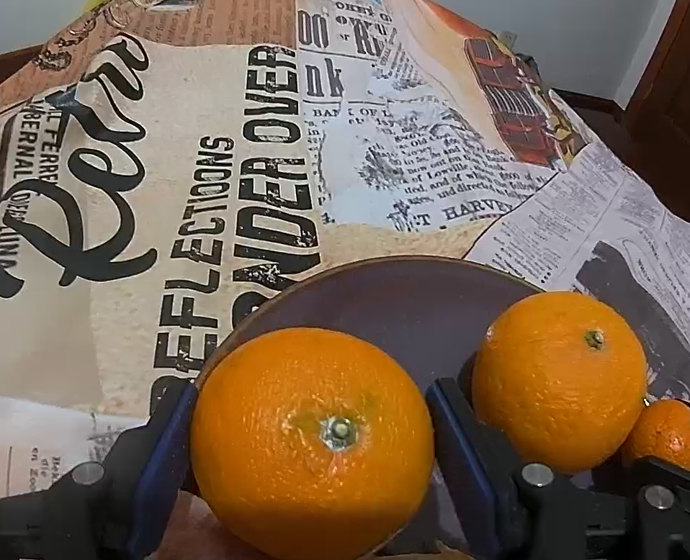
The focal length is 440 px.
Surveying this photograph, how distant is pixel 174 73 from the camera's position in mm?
313

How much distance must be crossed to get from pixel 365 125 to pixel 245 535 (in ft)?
0.95

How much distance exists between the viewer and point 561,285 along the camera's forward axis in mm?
208

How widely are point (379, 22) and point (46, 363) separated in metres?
0.44

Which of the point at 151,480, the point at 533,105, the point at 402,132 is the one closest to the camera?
the point at 151,480

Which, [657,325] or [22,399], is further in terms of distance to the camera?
[657,325]

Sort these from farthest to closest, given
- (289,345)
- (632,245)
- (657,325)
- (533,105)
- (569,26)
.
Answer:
(569,26) > (533,105) > (632,245) > (657,325) > (289,345)

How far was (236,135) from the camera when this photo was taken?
0.29 m

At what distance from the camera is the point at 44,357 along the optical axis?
13.6cm

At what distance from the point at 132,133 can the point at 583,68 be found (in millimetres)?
2122

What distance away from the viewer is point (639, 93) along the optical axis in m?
1.72

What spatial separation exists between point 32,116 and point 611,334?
13.14 inches

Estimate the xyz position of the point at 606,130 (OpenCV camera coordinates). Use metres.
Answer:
(1.285, -0.715, 1.798)

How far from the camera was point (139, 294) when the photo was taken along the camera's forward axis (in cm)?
16.6

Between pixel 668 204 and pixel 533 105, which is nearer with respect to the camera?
pixel 533 105

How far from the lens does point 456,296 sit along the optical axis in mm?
179

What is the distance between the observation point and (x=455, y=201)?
250 millimetres

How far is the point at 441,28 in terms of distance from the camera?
0.45 meters

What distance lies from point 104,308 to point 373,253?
12.7 cm

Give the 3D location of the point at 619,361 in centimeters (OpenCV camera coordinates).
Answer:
(9.1, 2.7, 12.4)

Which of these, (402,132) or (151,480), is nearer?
(151,480)

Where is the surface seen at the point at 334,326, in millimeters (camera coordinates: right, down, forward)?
(-4, 17, 162)
